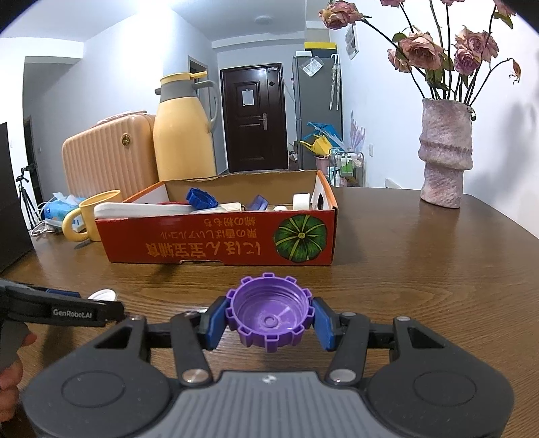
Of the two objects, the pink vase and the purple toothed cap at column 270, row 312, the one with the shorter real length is the purple toothed cap.
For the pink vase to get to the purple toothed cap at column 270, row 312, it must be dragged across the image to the left.
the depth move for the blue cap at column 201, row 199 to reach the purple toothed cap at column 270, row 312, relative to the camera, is closer
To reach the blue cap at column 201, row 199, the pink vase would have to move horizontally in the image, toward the left.
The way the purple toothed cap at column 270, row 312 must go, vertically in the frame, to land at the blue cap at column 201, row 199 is up.
